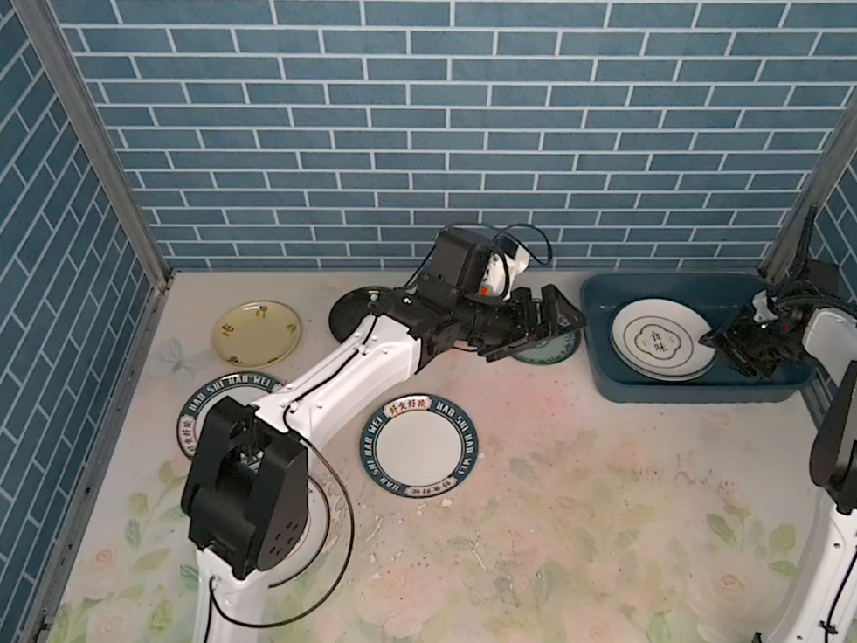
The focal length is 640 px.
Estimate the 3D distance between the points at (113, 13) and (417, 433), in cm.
75.6
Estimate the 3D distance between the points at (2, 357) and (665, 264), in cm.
112.9
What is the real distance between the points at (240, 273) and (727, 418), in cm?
93.1
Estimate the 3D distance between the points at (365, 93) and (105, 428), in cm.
70.4
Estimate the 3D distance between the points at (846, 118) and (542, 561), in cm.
83.5
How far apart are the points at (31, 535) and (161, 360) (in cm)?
33.4
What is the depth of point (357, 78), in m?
0.983
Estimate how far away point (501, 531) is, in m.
0.914
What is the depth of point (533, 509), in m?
0.941
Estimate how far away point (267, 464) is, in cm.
50.5
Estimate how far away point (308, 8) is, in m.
0.896
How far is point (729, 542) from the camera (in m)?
0.908
